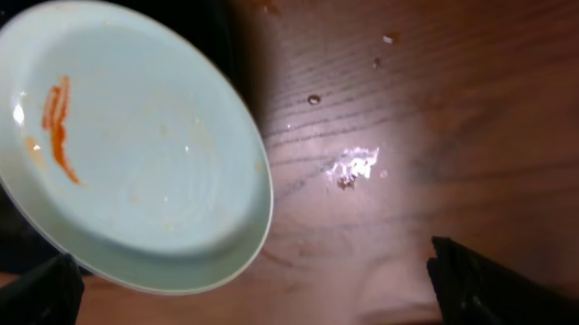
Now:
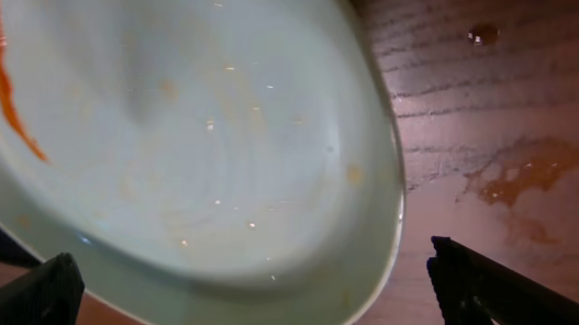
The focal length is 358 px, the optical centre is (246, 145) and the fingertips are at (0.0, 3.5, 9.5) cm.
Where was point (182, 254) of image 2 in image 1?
[169, 236]
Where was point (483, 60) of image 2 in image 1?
[318, 111]
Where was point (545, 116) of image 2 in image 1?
[353, 137]
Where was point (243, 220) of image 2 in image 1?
[206, 205]
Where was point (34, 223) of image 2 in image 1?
[66, 230]
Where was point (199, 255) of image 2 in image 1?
[181, 235]
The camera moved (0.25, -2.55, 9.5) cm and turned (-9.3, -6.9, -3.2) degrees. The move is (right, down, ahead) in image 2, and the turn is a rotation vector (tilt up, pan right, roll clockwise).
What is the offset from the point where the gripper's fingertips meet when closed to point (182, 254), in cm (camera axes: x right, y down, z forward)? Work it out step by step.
Match in image 1: (169, 236)
Lens distortion: small
Without the rotation = (169, 236) rotated by (9.3, 6.9, 3.2) degrees = (212, 172)
Parallax in y = 172 - 254 = -82 px
Pixels from centre = 172 - 145 = 27 px
Depth = (focal length * move down - pixels from centre * move ahead) / parallax = (358 * (-2.55) - 27 * 9.5) / (-82) = (-912.9 - 256.5) / (-82) = -1169.4 / (-82) = 14.3 cm
Right of the camera = (x - centre x) * depth / focal length = (182 - 246) * 14.3 / 358 = -2.6 cm
Down from the camera = (y - centre y) * depth / focal length = (254 - 145) * 14.3 / 358 = 4.4 cm
Offset = (right, down, depth) - fingertips = (-2.6, 4.4, 14.3) - (0.0, 3.5, 9.5) = (-2.6, 0.9, 4.8) cm
Would the fingertips close on that exact spot? no
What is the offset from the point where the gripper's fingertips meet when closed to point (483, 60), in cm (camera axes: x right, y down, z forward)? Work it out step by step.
Match in image 1: (318, 111)
Lens distortion: small
Without the rotation = (318, 111) rotated by (9.3, 6.9, 3.2) degrees = (371, 54)
Parallax in x = 371 - 483 = -112 px
Pixels from centre = 371 - 246 = 125 px
Depth = (focal length * move right - pixels from centre * move ahead) / parallax = (358 * 0.25 - 125 * 9.5) / (-112) = (89.5 - 1187.5) / (-112) = -1098 / (-112) = 9.8 cm
Right of the camera = (x - centre x) * depth / focal length = (483 - 246) * 9.8 / 358 = 6.5 cm
Down from the camera = (y - centre y) * depth / focal length = (60 - 145) * 9.8 / 358 = -2.3 cm
Offset = (right, down, depth) - fingertips = (6.5, -2.3, 9.8) - (0.0, 3.5, 9.5) = (6.5, -5.8, 0.3) cm
Would the fingertips close on that exact spot? no
